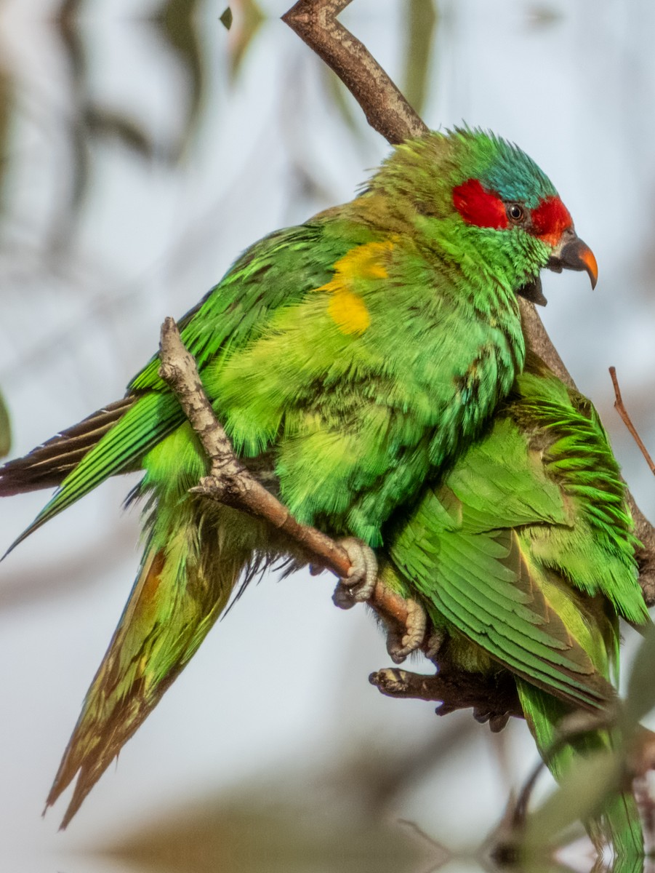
[request] What distance is there between the musk lorikeet located at 529,568 and the point at 536,663?
[A] 9 mm
[B] 27 mm
[C] 5 mm
[D] 15 mm
[reply] B
[request] distance from camera to the musk lorikeet located at 529,568?
[A] 228 mm
[B] 152 mm
[C] 342 mm
[reply] C
[request] In this image, which is closer: the point at 503,211 or the point at 536,663?
[A] the point at 536,663
[B] the point at 503,211
[reply] A
[request] From the viewpoint of this shot, is the point at 217,524 under 200 mm away?
[A] Yes
[B] No
[reply] B
[request] What's the straight distance from the point at 503,211 over to the point at 167,448?
[A] 62 mm
[B] 109 mm
[reply] B
[request] Quick one: depth of the point at 167,448?
[A] 132 mm
[B] 214 mm
[C] 349 mm
[reply] C
